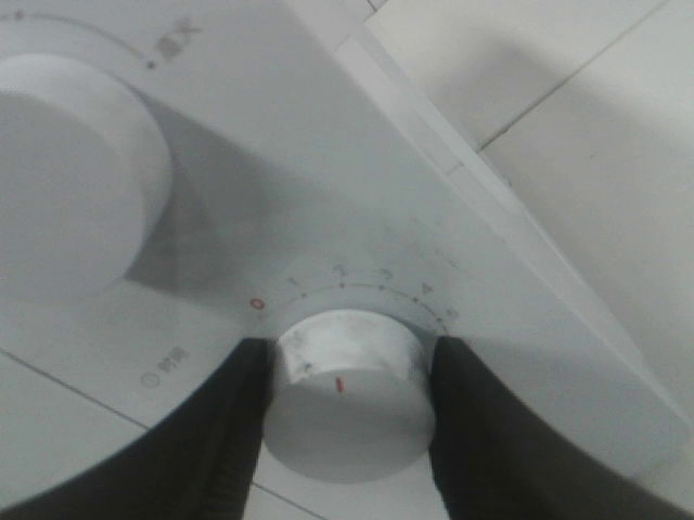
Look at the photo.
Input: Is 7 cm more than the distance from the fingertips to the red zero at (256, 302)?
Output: Yes
